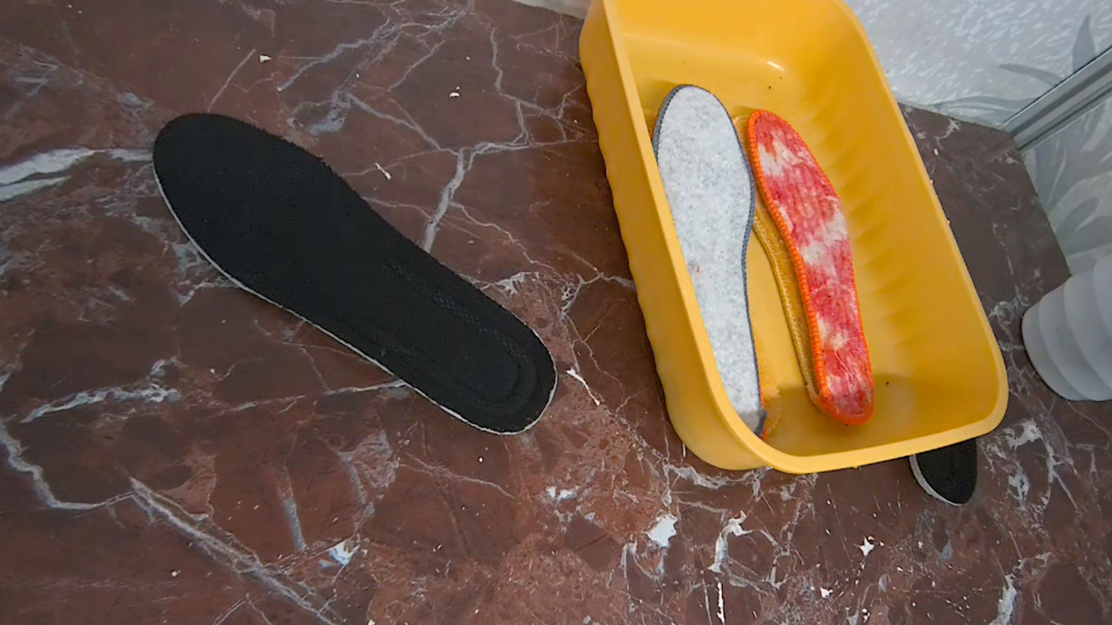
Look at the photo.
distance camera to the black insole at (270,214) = 292 mm
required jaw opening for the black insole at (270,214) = 68 mm
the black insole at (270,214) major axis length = 237 mm
